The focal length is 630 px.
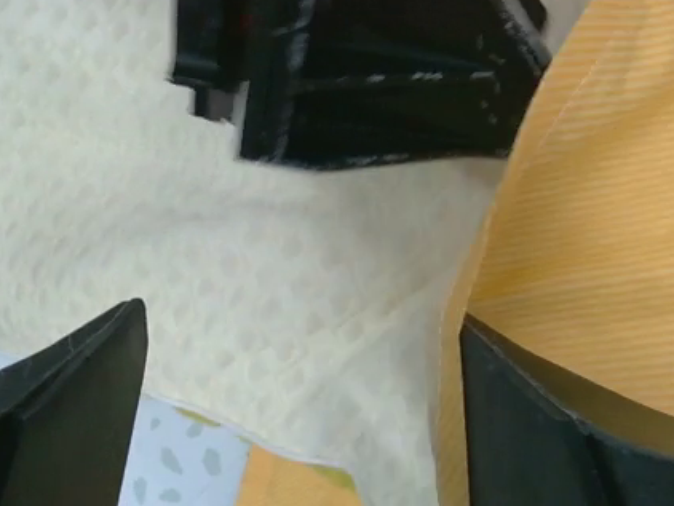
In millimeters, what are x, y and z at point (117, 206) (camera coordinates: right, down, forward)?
(-93, -20, 260)

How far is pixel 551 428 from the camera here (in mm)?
84

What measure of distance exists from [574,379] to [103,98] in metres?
0.226

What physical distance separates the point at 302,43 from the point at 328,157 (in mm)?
31

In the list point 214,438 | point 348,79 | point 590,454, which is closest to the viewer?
point 590,454

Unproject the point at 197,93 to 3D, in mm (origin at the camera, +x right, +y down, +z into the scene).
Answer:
(-31, -36, 138)

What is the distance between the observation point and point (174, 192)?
0.824 feet

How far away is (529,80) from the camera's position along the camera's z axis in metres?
0.146

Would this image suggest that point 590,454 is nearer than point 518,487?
Yes

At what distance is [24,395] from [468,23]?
107 mm

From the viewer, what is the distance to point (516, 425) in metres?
0.096

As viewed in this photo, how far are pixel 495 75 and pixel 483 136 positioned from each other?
16 mm

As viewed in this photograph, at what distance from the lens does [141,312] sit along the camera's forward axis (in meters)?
0.145

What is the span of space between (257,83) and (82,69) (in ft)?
0.567

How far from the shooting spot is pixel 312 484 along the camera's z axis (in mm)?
303

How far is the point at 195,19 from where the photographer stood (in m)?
0.127

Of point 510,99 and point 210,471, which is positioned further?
point 210,471

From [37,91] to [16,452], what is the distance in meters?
0.233

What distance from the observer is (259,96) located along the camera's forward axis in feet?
0.407

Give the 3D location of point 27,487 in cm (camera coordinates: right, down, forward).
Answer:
(-4.2, 3.2, 8.3)

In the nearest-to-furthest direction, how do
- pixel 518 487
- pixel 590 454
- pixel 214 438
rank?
pixel 590 454
pixel 518 487
pixel 214 438

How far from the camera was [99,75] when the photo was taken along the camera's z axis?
258mm

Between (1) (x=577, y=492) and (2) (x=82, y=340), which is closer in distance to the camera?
(1) (x=577, y=492)
